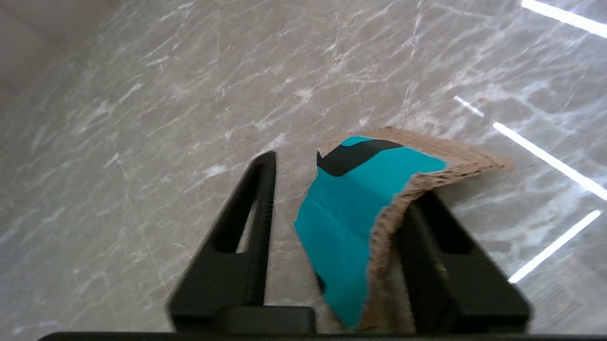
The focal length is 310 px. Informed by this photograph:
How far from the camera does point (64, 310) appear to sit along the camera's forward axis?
207 mm

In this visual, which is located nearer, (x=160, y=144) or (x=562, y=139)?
(x=562, y=139)

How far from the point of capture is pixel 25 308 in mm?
222

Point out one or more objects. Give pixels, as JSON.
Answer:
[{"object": "torn paper scrap", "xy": [351, 222]}]

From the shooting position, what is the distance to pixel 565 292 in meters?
0.110

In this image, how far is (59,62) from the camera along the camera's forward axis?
1.167 ft

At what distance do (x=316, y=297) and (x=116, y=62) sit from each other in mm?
322

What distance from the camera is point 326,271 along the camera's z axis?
0.127 meters

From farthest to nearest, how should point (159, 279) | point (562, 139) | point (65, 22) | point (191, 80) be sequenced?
point (65, 22) > point (191, 80) > point (159, 279) > point (562, 139)

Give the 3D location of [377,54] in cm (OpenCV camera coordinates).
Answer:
(4.2, -6.9, 17.8)

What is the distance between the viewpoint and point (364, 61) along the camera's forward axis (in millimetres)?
180

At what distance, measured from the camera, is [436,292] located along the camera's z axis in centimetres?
8.4

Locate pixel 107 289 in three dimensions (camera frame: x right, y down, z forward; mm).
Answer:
(-130, 76, 201)

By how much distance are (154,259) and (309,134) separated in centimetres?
12.8

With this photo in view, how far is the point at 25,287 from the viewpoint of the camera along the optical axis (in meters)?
0.234

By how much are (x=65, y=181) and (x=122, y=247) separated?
4.86 inches

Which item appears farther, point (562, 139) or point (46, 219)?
point (46, 219)

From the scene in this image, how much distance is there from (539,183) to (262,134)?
14.2 cm
